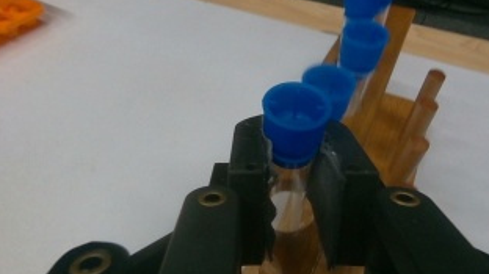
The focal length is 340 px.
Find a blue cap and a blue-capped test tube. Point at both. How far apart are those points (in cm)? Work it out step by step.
Blue cap: at (284, 100), depth ≈ 8.1 cm
Blue-capped test tube: at (364, 39), depth ≈ 12.4 cm
Gap in the image plane ≈ 4.2 cm
Depth gap = 12.4 − 8.1 = 4.3 cm
Distance = √(gap in the image plane² + depth gap²) = √(4.2² + 4.3²) = 6.0 cm
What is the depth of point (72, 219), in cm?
21.2
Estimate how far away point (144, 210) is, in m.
0.216
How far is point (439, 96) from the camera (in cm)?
28.3
